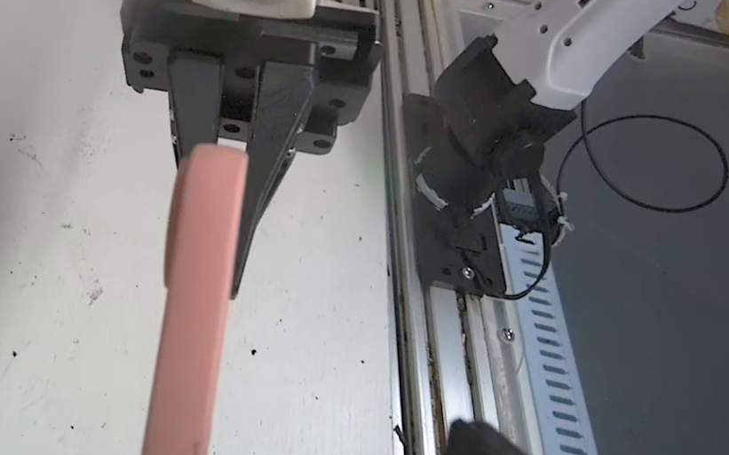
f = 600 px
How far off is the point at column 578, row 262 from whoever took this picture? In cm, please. 63.0 cm.
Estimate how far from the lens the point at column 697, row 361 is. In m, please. That's 0.620 m.
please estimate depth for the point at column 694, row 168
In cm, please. It's roughly 74.7 cm from the lens.
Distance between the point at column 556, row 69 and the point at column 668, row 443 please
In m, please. I'd say 0.274 m.
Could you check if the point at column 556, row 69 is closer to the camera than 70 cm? yes
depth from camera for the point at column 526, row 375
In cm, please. It's 55.4 cm away.
